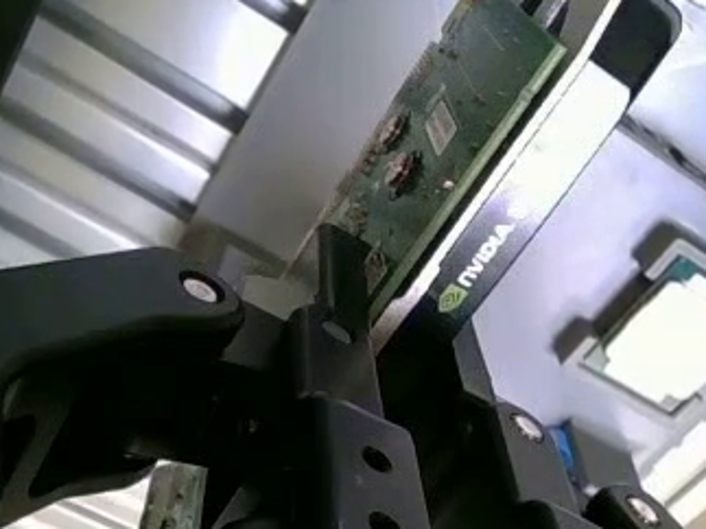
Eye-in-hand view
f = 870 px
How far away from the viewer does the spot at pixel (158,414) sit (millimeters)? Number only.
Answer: 105
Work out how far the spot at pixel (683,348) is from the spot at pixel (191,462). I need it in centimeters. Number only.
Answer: 24.6
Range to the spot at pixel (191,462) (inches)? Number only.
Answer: 4.4
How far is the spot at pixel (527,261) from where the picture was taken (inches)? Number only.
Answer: 12.3
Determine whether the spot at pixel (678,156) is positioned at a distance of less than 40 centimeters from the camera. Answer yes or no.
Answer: yes
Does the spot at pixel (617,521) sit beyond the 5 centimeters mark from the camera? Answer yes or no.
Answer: yes
